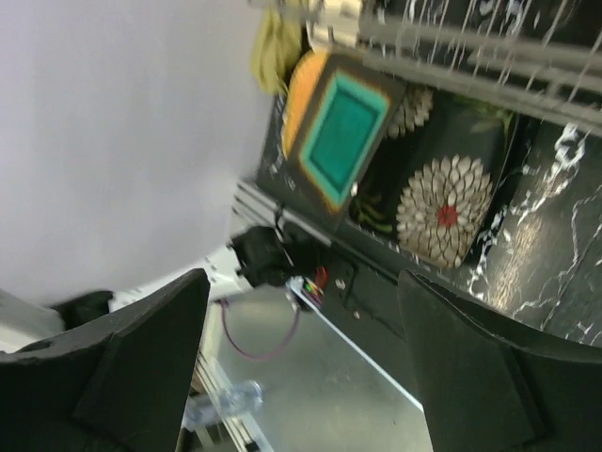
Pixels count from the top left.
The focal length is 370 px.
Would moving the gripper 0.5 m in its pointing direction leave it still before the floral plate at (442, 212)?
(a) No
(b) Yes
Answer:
(a)
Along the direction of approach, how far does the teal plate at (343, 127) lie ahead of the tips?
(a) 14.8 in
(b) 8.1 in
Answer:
(a)
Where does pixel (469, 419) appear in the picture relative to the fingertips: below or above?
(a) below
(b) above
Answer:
(a)
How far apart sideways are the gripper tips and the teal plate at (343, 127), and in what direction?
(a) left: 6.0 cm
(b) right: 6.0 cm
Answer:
(b)
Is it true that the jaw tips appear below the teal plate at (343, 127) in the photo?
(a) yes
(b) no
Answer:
(a)
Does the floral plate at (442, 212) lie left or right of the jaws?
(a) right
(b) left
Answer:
(a)
